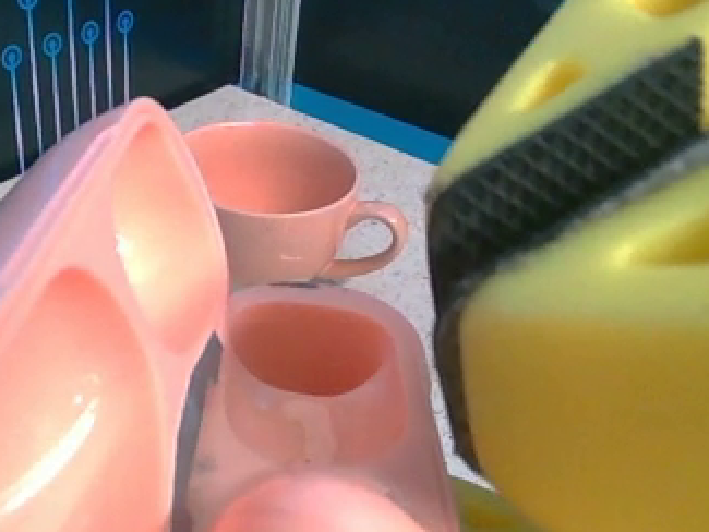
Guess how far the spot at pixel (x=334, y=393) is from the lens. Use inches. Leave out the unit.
3.4

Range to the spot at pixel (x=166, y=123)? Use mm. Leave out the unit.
77

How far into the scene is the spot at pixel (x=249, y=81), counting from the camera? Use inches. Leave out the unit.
31.9

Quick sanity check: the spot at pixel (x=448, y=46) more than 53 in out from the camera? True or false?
false

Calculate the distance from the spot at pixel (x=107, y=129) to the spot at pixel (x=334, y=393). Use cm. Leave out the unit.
3.5

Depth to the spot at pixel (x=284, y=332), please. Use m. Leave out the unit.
0.084

